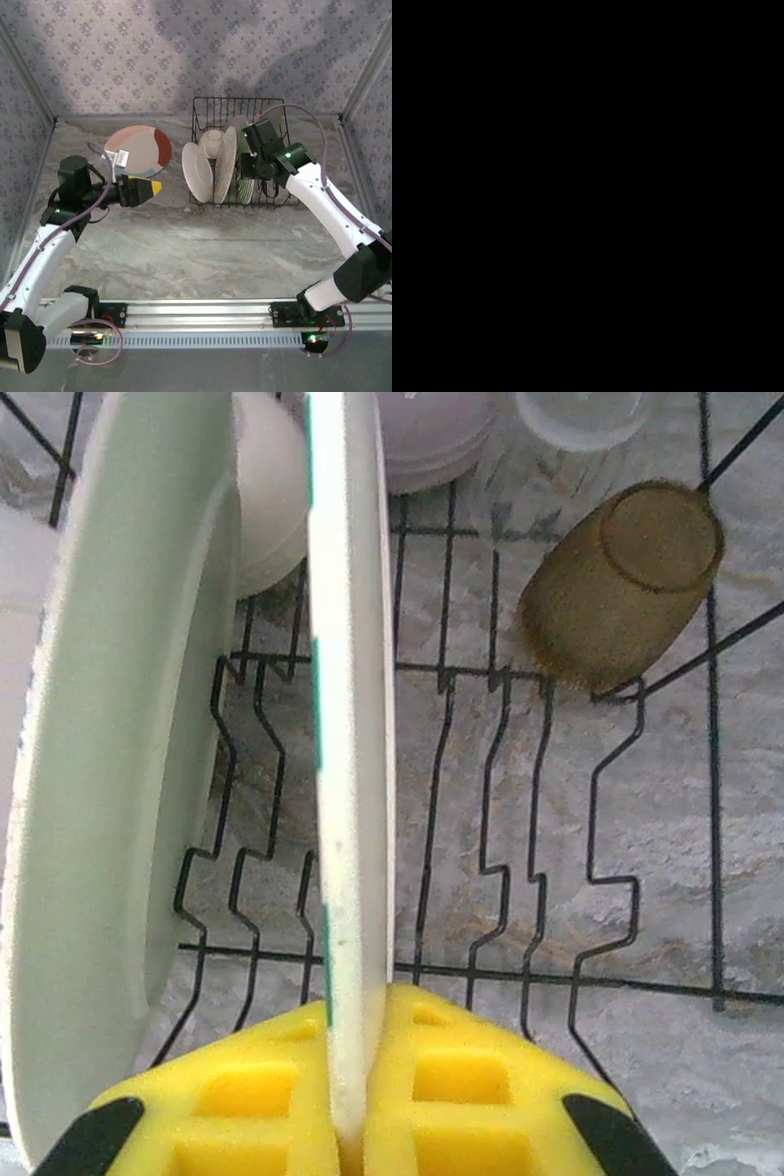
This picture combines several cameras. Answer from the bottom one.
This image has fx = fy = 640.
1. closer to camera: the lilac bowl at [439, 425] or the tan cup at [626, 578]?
The tan cup.
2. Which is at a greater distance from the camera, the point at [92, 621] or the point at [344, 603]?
The point at [92, 621].
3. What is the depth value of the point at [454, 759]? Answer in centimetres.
About 34.2 centimetres.
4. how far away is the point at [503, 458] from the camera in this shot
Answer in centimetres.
About 29.5 centimetres.
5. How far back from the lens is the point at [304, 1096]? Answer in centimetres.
About 6.4 centimetres.
